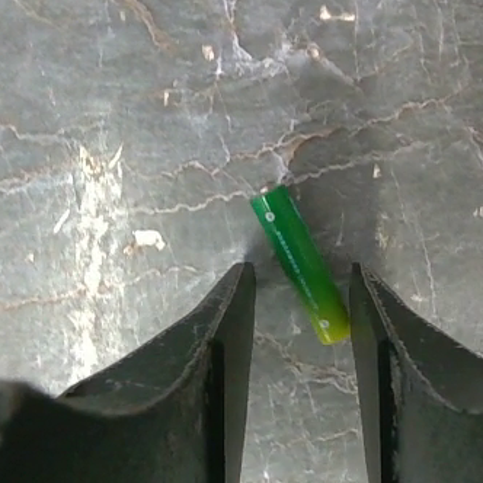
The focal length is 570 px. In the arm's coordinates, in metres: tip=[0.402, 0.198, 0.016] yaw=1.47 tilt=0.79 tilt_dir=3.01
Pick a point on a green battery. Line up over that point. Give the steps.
Green battery: pixel (300, 265)
Going straight down, the gripper lands at: (300, 277)
Gap right in the image ≈ 0.000 m
Gap up in the image ≈ 0.003 m
Image right, in the arm's axes = (cos(yaw), sin(yaw)) = (cos(1.47), sin(1.47)) = (0.101, 0.995)
Image up, in the arm's axes = (-sin(yaw), cos(yaw)) = (-0.995, 0.101)
Move = gap right * image right + gap up * image up = 0.000 * (0.101, 0.995) + 0.003 * (-0.995, 0.101) = (-0.003, 0.000) m
New position = tip + move = (0.402, 0.198) + (-0.003, 0.000) = (0.399, 0.198) m
Distance to move = sqrt((-0.003)^2 + 0.000^2) = 0.003 m
Lined up before the move (within 0.02 m)? 0.003 < 0.02, so yes
